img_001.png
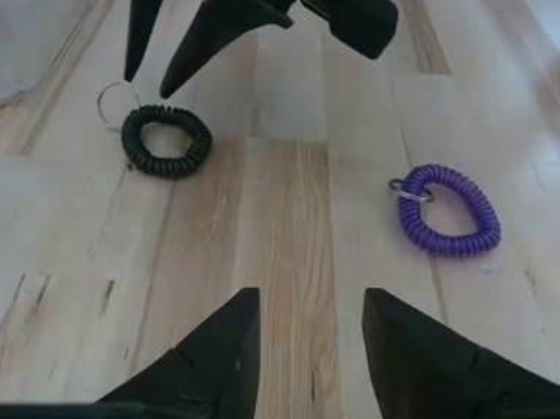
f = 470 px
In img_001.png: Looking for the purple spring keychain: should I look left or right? right
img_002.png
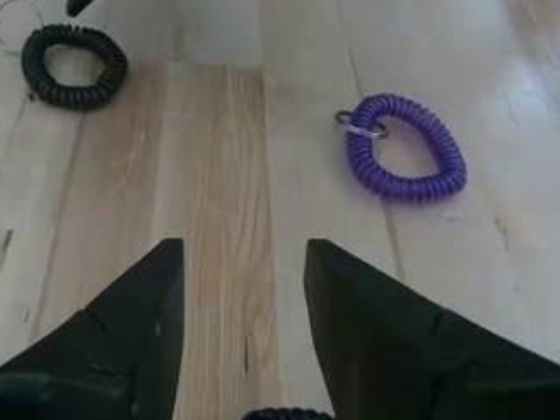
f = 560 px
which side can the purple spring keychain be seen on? right
